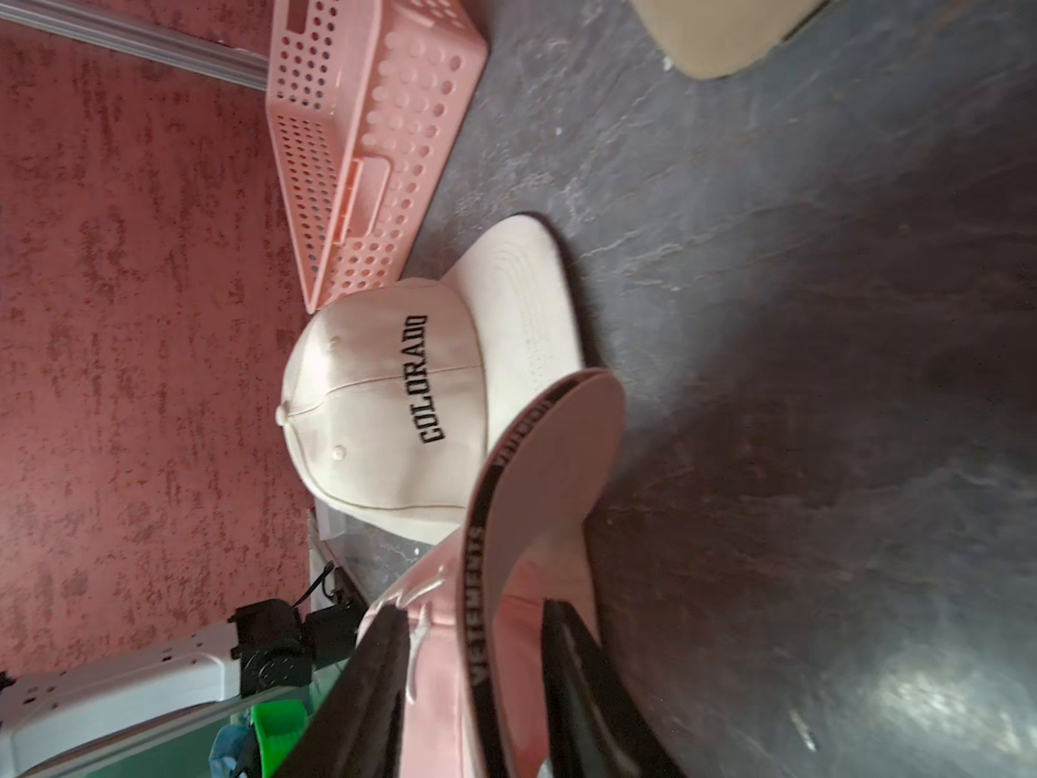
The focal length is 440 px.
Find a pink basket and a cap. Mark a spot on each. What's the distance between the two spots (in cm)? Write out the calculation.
Pink basket: pixel (374, 66), depth: about 26.1 cm
Cap: pixel (418, 363), depth: about 29.3 cm
Gap in the image plane: about 16.6 cm
Depth gap = 29.3 - 26.1 = 3.2 cm
Distance = sqrt(gap in the image plane^2 + depth gap^2) = sqrt(16.6^2 + 3.2^2) = 16.9 cm
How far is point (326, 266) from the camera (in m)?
0.368
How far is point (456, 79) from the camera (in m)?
0.295
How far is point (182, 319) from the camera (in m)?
0.713
